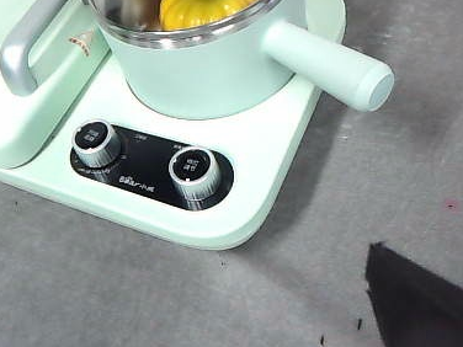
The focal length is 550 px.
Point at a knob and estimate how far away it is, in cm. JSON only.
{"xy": [195, 172], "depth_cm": 37.4}
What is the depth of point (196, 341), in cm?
37.9
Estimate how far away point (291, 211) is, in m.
0.418
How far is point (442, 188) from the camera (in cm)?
39.7
